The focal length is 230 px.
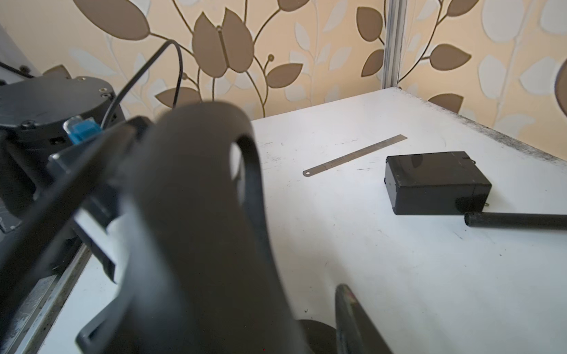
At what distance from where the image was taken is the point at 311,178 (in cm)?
39.3

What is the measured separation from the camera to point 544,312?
203mm

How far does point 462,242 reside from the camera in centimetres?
26.4

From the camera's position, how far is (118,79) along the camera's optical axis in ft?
1.873

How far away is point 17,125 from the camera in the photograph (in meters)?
0.135

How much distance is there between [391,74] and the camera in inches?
26.37

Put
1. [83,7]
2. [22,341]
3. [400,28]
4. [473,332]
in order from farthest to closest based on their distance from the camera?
[400,28] → [83,7] → [22,341] → [473,332]

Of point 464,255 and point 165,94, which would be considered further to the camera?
point 165,94

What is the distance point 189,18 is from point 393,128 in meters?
0.524

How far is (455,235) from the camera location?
0.889ft

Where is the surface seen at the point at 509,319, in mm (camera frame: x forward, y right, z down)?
(203, 194, 114)

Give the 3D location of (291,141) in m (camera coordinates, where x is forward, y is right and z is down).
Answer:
(0.501, 0.017, -0.074)

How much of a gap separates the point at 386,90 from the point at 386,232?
1.640 ft

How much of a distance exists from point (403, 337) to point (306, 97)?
0.601 meters

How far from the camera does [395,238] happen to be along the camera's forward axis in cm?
28.0

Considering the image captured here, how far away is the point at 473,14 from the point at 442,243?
0.436m

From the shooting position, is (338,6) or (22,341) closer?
(22,341)

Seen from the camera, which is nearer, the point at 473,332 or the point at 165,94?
the point at 473,332

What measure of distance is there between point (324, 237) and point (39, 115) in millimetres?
278

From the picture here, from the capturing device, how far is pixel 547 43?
0.341 metres

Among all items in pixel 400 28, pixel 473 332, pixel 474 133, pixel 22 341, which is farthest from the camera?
pixel 400 28

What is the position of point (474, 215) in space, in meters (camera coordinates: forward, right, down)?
(0.274, 0.225, 0.042)

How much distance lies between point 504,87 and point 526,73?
0.116 ft
